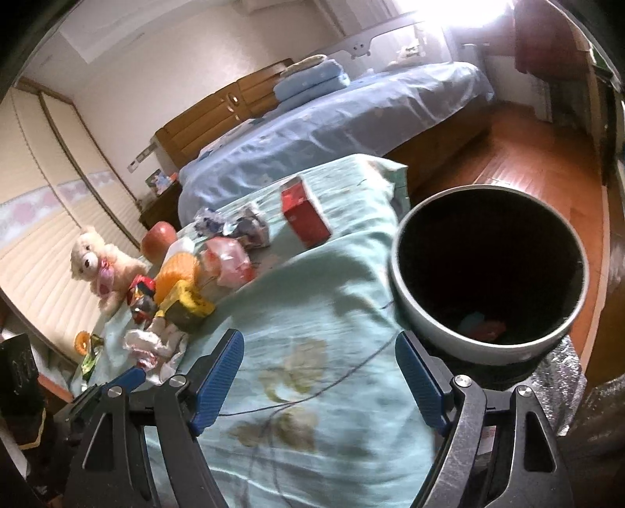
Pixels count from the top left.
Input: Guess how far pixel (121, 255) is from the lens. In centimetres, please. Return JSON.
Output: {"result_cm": 45.7}
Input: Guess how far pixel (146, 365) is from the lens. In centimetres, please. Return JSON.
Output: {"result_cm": 17.8}
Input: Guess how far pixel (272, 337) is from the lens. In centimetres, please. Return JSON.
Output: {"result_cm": 18.8}
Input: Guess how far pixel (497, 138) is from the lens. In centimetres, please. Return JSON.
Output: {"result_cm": 103.4}
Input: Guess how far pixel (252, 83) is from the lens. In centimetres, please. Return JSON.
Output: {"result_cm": 195.7}
